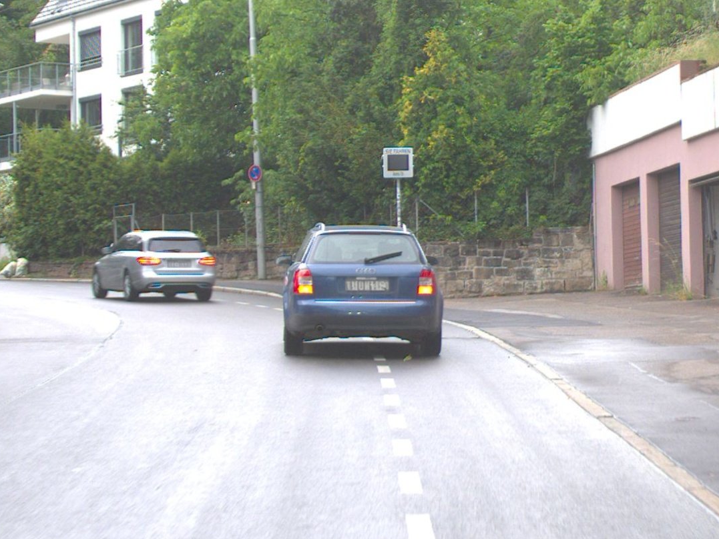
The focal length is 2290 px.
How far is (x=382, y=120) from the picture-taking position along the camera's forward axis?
51.0 meters

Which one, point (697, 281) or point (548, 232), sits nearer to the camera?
point (697, 281)

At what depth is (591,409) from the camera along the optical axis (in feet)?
57.8

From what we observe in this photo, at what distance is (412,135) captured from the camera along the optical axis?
5040 centimetres

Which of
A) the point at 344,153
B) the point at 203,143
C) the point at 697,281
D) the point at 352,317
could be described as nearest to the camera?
the point at 352,317

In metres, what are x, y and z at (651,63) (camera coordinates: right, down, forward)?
(5.91, -4.14, 46.12)

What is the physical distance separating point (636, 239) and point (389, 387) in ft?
89.6

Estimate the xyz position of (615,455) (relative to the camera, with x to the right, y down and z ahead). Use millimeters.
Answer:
(1606, 1155, 14309)

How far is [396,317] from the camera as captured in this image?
77.9 ft

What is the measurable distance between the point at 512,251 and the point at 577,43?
15.1ft

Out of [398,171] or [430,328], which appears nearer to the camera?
[430,328]

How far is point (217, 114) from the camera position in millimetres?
68627

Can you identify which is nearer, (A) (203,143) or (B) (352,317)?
(B) (352,317)

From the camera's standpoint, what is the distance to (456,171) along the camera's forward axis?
48744 mm

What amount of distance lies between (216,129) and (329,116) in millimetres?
17443

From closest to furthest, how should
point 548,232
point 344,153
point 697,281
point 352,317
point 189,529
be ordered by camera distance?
1. point 189,529
2. point 352,317
3. point 697,281
4. point 548,232
5. point 344,153

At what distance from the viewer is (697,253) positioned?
133ft

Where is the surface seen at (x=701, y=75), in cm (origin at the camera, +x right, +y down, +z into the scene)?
(610, -344, 4066)

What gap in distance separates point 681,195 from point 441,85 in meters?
7.49

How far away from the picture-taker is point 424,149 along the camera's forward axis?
48.6 m

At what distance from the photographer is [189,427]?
16.1 m

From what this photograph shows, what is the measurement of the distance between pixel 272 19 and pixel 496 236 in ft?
40.0

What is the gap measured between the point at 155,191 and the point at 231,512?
188 feet
